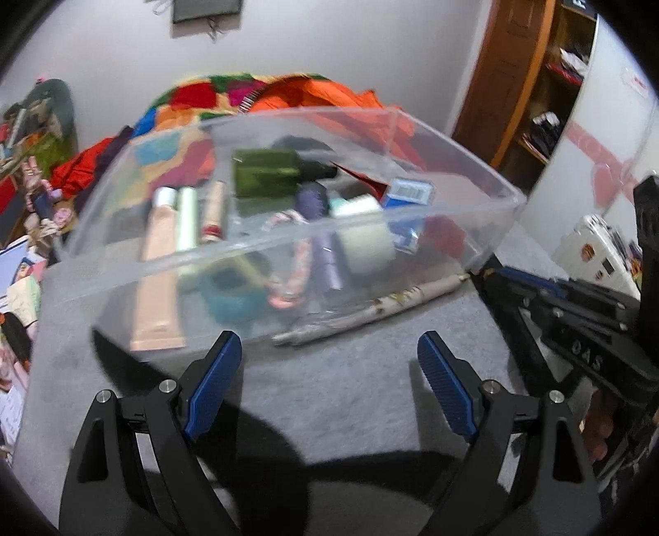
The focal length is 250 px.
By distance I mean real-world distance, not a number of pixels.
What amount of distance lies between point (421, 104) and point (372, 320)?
2326mm

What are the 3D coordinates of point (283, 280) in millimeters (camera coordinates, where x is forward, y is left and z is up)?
(100, 19, -6)

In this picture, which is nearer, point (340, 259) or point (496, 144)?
point (340, 259)

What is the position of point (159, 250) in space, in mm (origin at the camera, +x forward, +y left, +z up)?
(152, 122, 11)

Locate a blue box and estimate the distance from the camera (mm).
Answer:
[407, 190], 147 mm

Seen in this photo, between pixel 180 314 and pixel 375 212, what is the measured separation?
0.292ft

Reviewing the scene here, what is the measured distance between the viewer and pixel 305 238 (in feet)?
0.279

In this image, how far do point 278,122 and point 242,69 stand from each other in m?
1.552

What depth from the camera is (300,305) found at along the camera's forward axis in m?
0.120

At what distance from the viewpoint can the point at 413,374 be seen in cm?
12.5

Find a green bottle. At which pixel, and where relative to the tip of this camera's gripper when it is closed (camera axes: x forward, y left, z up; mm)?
[262, 177], offset (53, 52, 103)

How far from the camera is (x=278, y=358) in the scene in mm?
125

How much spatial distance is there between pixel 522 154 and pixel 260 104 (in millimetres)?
1468

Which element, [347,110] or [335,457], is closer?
[335,457]

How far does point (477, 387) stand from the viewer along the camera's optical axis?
68mm

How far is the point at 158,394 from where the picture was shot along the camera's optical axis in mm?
60

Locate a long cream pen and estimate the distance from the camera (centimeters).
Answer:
(371, 310), 14.1 centimeters

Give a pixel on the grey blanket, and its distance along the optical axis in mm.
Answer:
[350, 384], 120 mm

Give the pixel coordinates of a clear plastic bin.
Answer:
(485, 194)

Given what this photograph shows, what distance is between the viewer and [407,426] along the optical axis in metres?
0.105

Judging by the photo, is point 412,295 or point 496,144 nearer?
point 412,295

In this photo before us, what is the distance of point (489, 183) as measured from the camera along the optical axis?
0.149 metres
